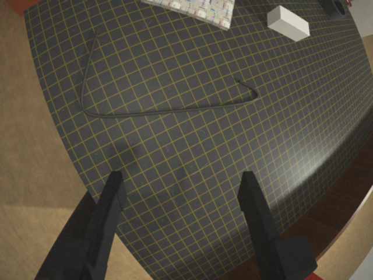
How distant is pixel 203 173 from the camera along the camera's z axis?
1.150 feet

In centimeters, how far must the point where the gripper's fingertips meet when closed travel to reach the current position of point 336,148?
57.4

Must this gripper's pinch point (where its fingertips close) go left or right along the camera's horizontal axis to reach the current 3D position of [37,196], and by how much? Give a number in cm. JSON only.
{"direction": "left", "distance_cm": 88.4}

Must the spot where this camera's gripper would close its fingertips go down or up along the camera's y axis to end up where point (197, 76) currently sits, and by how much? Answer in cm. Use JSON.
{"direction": "up", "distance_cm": 14.4}

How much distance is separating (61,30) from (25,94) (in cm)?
90.0

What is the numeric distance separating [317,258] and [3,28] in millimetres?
1870

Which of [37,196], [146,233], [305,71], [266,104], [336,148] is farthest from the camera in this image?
[37,196]

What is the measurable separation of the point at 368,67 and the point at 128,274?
70.28 inches

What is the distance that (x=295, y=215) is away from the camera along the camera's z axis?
0.43 metres

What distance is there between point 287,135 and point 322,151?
6.32 inches

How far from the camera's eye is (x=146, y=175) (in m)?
0.32

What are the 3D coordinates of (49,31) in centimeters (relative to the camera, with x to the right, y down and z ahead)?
(-25.2, -19.8, 25.3)

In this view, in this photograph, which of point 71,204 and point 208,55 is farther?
point 71,204

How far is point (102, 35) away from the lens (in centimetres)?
28.3

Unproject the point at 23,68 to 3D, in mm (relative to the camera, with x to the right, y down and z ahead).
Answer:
(-962, -425, 801)

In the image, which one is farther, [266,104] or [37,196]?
[37,196]

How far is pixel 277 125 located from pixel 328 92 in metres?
0.24

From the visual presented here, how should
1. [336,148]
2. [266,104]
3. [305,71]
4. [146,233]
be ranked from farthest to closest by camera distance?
1. [336,148]
2. [305,71]
3. [266,104]
4. [146,233]

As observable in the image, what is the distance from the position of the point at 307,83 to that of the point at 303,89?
0.03 meters

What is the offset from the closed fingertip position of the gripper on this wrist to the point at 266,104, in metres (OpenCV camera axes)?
(0.172, -0.105, 0.253)

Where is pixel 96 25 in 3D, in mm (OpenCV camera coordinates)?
(-161, -206, 278)

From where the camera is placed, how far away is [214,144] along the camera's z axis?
0.35 meters

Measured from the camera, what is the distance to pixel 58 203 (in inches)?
36.08

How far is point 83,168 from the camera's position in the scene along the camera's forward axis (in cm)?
29.2

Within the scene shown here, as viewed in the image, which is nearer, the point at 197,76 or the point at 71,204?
the point at 197,76

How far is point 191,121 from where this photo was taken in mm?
338

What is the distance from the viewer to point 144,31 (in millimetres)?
303
